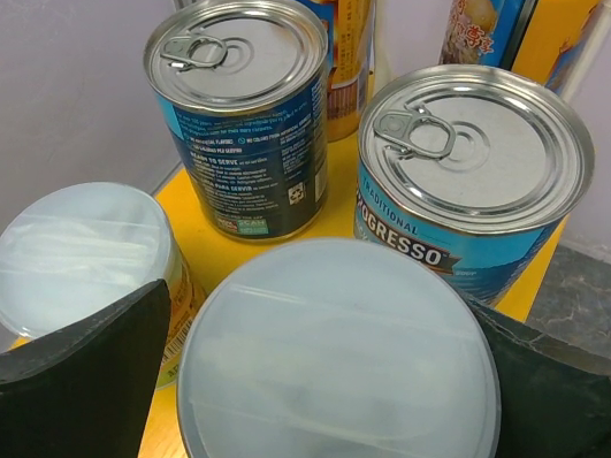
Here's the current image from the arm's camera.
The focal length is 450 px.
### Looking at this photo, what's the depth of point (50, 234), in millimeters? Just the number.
185

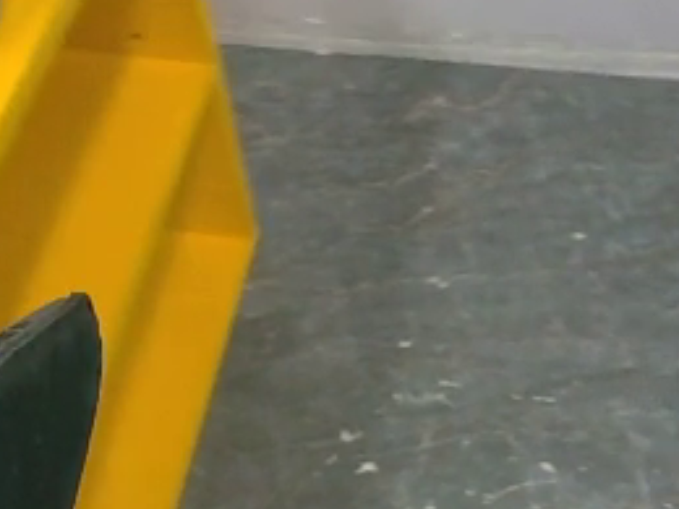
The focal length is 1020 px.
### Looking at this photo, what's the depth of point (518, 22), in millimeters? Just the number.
792

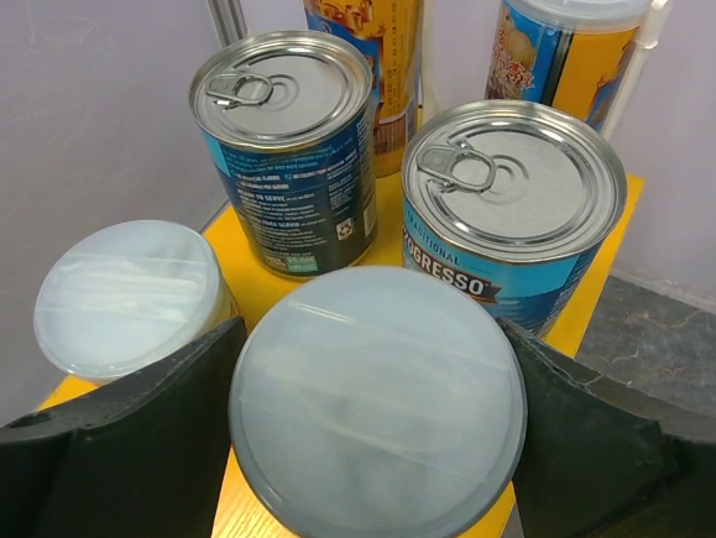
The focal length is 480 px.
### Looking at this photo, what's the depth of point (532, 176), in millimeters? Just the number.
189

